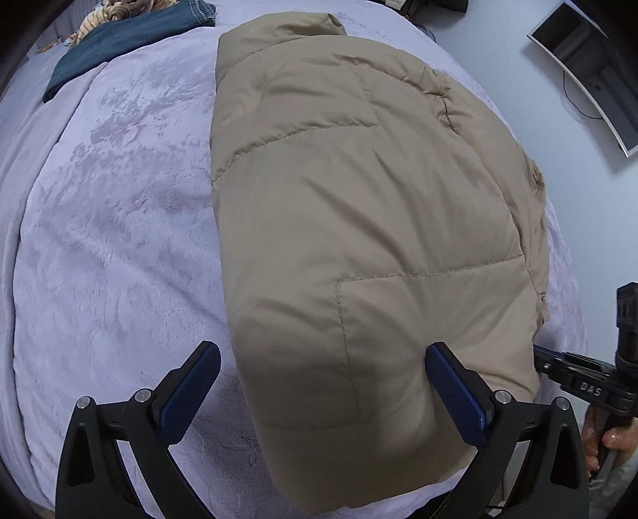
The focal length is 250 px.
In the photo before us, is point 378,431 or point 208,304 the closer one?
point 378,431

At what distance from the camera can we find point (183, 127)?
0.644 ft

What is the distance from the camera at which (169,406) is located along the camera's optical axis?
0.06 m

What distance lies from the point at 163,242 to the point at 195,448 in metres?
0.15

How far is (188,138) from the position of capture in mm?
191

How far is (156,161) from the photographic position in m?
0.18

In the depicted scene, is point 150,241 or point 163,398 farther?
point 150,241

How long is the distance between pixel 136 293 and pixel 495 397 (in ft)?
0.68

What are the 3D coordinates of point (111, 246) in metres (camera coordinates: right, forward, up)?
(-0.166, 0.146, 0.021)

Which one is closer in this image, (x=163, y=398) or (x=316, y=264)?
(x=163, y=398)

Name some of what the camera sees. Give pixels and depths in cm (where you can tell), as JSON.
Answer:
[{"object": "bed", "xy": [111, 240], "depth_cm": 14.7}, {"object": "folded jacket", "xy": [359, 222]}]

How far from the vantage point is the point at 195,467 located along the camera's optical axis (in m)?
0.12

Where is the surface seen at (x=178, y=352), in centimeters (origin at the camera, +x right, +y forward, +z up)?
(-8.9, 13.3, -5.0)

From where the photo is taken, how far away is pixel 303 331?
0.10 meters

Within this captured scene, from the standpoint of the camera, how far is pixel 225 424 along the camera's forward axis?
0.13 m

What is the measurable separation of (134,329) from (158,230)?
75mm

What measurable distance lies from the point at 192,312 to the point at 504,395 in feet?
0.54

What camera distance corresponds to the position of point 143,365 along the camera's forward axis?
5.04 inches
